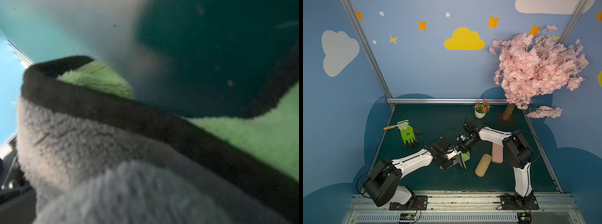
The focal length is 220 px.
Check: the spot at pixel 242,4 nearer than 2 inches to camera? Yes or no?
no
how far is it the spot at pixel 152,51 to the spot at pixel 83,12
roughly 2.3 inches
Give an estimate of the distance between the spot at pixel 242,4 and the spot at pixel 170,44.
roughly 1.6 inches
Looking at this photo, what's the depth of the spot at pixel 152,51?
roughly 4.8 inches
